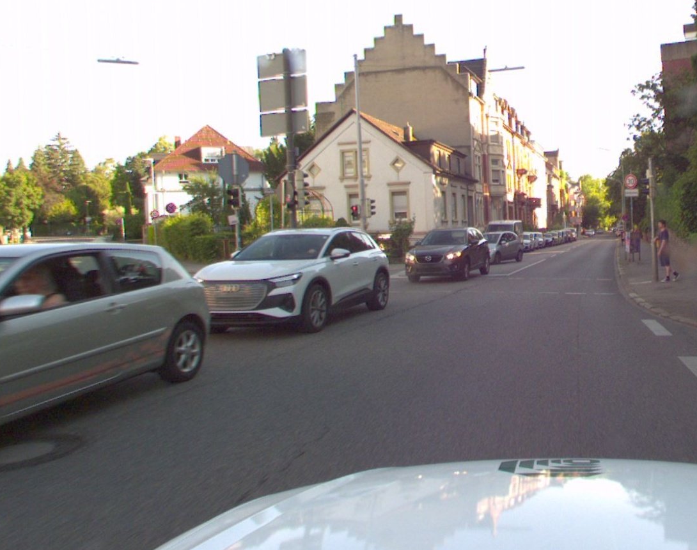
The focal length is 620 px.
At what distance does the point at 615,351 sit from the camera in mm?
7195

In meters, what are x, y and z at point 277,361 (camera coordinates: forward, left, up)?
(7.82, 0.71, -0.97)

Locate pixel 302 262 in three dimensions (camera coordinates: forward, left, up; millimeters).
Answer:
(10246, 618, 203)

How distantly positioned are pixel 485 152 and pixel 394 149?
16504 mm

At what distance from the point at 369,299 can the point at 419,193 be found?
30.8 m

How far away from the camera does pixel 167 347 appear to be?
6935mm

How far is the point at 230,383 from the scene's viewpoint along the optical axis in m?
6.92

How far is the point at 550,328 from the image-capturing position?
928 centimetres

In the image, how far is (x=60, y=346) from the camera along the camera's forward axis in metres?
5.67

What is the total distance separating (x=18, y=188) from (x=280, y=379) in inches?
3319

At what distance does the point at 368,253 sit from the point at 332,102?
47155mm

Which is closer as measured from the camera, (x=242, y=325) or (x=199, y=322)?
(x=199, y=322)

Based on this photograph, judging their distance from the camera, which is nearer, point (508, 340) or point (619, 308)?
point (508, 340)

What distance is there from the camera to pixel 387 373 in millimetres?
6969

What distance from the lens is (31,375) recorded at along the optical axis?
5.43 metres

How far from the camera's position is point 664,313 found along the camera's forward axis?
1006 centimetres

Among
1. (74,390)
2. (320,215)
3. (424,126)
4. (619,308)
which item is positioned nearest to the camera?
(74,390)

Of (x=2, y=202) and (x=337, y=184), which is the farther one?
(x=2, y=202)

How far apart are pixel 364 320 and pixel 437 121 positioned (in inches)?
1759

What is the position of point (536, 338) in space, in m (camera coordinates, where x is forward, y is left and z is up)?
(8.46, -2.59, -0.90)

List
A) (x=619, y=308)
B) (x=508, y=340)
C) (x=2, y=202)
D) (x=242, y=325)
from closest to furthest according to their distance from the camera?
1. (x=508, y=340)
2. (x=242, y=325)
3. (x=619, y=308)
4. (x=2, y=202)

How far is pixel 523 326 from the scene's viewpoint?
953 cm

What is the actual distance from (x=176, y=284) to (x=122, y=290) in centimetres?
65
